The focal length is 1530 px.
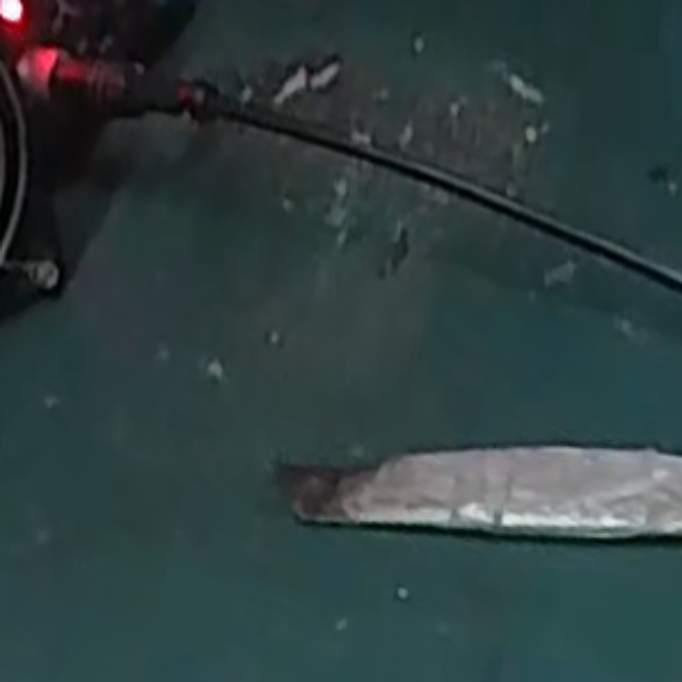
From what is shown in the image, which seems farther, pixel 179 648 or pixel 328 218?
pixel 328 218

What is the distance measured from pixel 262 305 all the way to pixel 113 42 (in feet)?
0.380

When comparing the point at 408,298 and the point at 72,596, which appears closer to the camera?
the point at 72,596

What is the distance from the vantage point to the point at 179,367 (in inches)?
15.75

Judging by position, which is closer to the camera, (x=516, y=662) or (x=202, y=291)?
(x=516, y=662)

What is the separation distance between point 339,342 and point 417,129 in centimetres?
9.2

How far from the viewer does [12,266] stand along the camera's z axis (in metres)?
0.406

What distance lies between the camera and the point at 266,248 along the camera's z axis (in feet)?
1.418

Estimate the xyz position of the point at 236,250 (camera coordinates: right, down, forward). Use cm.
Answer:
(-2.9, -2.5, 43.4)

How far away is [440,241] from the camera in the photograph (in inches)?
16.47

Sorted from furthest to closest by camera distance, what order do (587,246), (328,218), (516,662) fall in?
(328,218), (587,246), (516,662)

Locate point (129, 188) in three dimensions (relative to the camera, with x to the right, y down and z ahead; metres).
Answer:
(-0.062, -0.045, 0.456)

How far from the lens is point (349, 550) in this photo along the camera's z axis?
1.147 feet

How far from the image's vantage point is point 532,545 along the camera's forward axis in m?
0.347

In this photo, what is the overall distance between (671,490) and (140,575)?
4.85 inches

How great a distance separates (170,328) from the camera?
1.346 feet

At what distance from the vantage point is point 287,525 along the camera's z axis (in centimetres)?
35.5

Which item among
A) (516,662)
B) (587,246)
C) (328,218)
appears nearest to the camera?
(516,662)

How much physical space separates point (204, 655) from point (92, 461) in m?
0.070

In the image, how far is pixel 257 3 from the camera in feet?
1.718

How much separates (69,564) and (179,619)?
0.033m

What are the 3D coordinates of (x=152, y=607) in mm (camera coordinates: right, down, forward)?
(-43, 60, 341)

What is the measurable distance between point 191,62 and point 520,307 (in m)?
0.162
